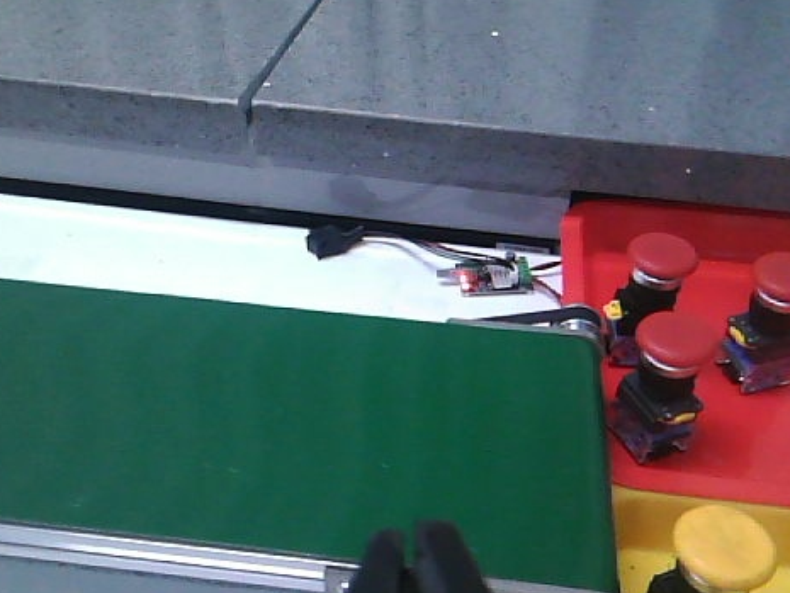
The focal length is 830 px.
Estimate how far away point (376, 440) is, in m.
0.362
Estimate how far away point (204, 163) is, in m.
0.598
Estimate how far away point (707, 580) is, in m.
0.309
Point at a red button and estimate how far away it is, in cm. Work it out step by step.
Location: (660, 255)
Opposite edges: (629, 256), (695, 256)
Size in the image = 695 - 629 = 66 px
True size ≈ 3.5 cm
Distance from the camera = focal length · true size / size in the image = 830 · 3.5 / 66 = 44.0 cm
